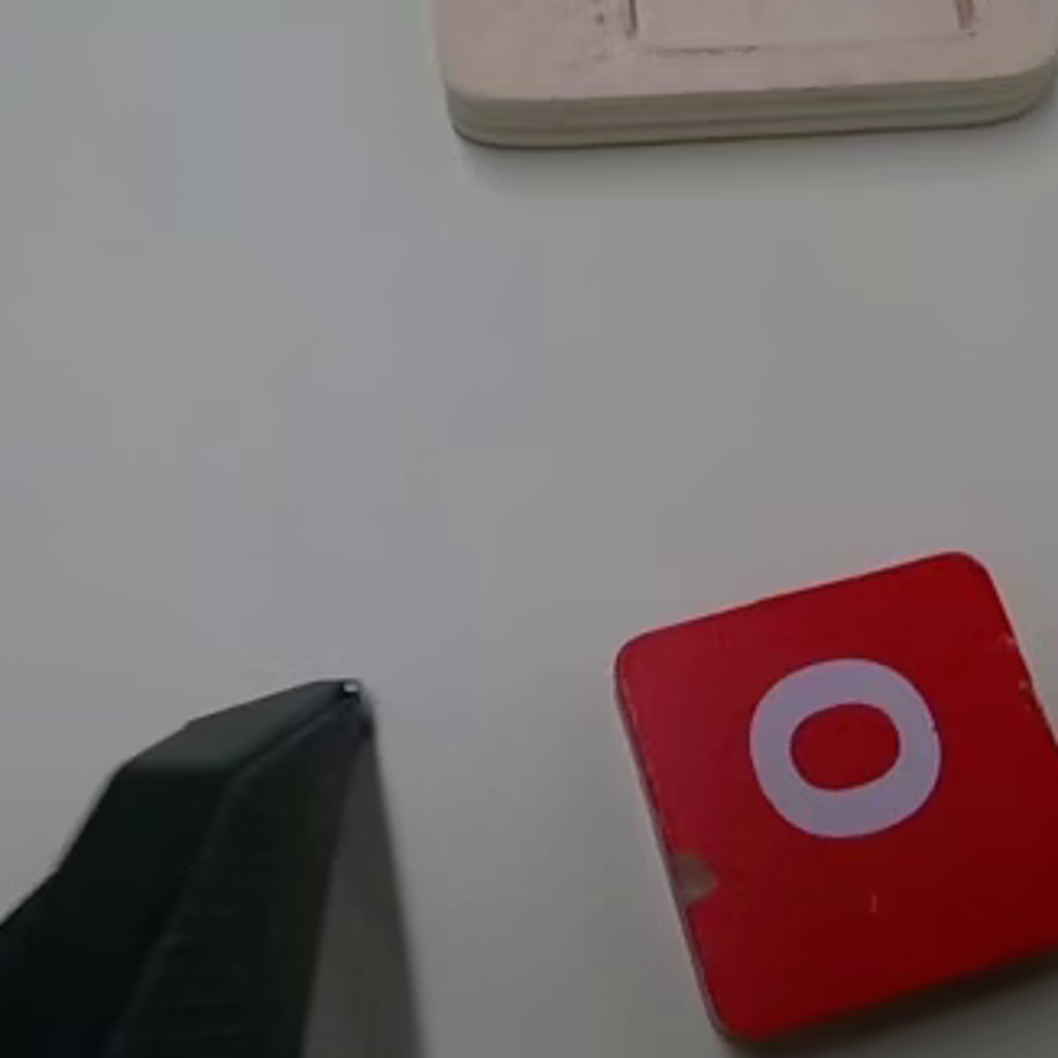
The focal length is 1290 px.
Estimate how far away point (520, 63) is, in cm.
12.1
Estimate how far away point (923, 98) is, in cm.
12.4
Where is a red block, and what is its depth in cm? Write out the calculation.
Location: (874, 835)
Endpoints: (796, 593), (923, 988)
Apparent size = sqrt((923 - 796)^2 + (988 - 593)^2) = 415 px
True size ≈ 3.0 cm
Depth = focal length * true size / apparent size = 1290 * 3.0 / 415 = 9.3 cm
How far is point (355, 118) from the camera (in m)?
0.125
